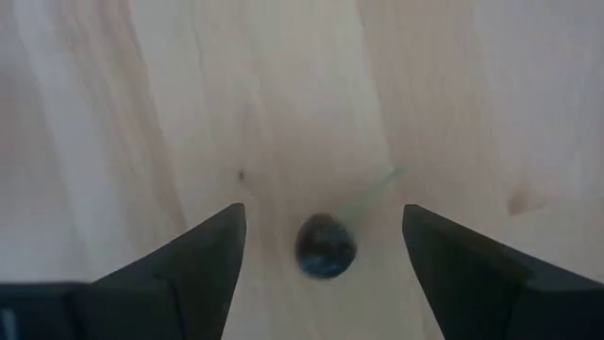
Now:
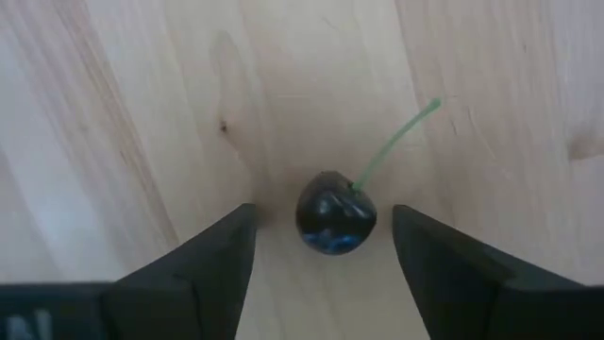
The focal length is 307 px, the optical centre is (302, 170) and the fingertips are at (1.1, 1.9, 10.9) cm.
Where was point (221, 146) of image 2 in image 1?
[238, 191]
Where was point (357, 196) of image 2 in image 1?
[343, 234]
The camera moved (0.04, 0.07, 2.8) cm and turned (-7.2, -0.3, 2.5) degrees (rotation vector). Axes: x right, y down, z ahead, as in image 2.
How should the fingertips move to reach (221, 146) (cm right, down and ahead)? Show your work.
Same point in image 1: (238, 191)
Lens distortion: small
Without the rotation = (238, 191) rotated by (7.2, 0.3, -2.5) degrees = (240, 155)
Parallax in x = 240 - 221 = 19 px
Pixels from centre = 240 - 302 = -62 px
Depth = (focal length * move right - pixels from centre * move ahead) / parallax = (307 * 0.04 - (-62) * 2.8) / 19 = (12.28 - (-173.6)) / 19 = 185.88 / 19 = 9.8 cm
Right of the camera = (x - centre x) * depth / focal length = (221 - 302) * 9.8 / 307 = -2.6 cm
Down from the camera = (y - centre y) * depth / focal length = (146 - 170) * 9.8 / 307 = -0.8 cm
Offset = (right, down, depth) - fingertips = (-2.6, -0.8, 9.8) - (1.1, 1.9, 10.9) = (-3.7, -2.7, -1.1) cm
Between the fingers? no
